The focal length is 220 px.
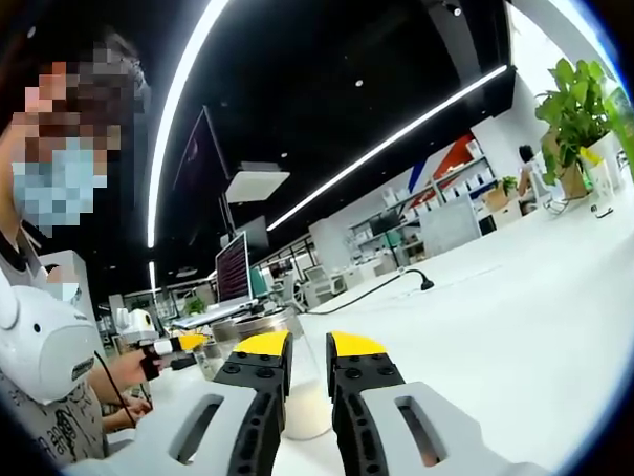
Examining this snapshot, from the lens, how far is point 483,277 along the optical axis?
1.167 ft

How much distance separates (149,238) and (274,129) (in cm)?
315.3

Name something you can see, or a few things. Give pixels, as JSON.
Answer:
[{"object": "clear glass jar", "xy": [304, 395]}]

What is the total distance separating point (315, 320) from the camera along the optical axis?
0.666 meters

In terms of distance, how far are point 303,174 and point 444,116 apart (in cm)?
333.2

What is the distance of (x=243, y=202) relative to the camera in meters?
4.238

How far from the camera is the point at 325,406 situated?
181 mm

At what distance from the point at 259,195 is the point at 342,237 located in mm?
2470

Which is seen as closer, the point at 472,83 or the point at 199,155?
the point at 199,155

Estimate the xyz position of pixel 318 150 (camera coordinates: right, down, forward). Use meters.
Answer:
(0.025, -1.560, 3.729)

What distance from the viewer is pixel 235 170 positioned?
10.310 ft

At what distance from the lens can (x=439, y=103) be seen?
8.738ft

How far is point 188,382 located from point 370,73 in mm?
3299

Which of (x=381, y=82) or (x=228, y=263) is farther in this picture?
(x=381, y=82)

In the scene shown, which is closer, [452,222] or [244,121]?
[452,222]

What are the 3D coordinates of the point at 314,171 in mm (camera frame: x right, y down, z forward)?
(-39, -1355, 4363)

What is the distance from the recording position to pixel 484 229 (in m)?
2.427

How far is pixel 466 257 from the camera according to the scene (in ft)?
2.015
